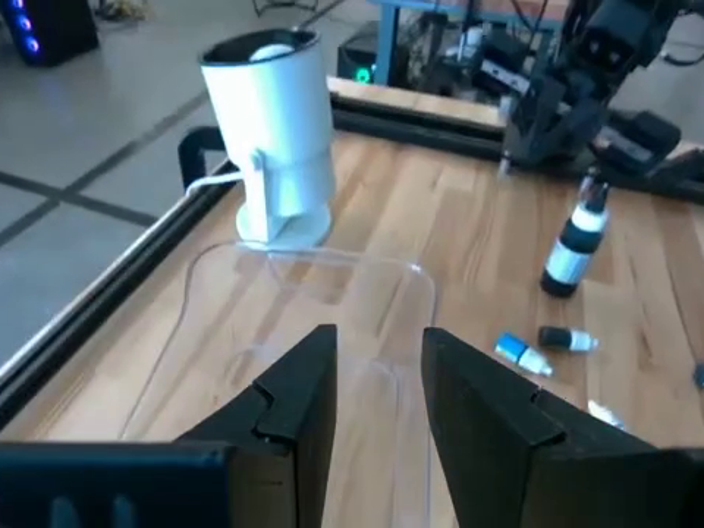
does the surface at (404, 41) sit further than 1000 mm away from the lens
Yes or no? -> Yes
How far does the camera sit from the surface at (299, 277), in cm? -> Around 47.4 cm
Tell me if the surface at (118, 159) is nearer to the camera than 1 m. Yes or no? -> No
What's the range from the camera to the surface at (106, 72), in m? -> Around 2.939 m
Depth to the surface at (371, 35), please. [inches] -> Around 88.1 in
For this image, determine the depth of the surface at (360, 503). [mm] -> Around 316 mm
